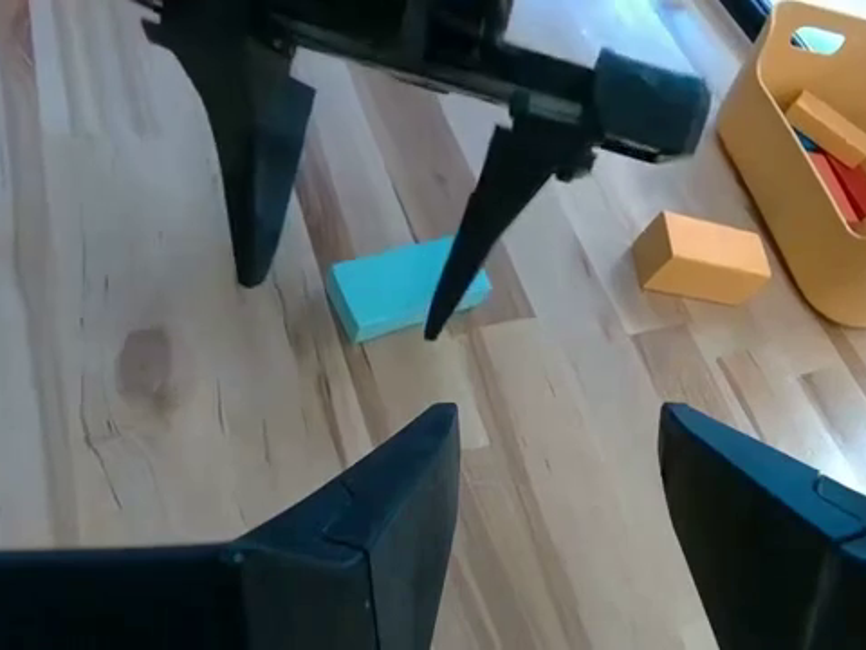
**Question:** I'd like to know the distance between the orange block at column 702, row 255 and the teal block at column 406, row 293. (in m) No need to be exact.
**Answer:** 0.15m

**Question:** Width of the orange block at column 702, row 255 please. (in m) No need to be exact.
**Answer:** 0.04m

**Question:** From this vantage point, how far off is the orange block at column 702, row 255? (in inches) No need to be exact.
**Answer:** 11in

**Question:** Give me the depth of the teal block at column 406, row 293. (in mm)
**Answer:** 227mm

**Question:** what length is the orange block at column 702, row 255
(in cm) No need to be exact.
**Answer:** 7cm

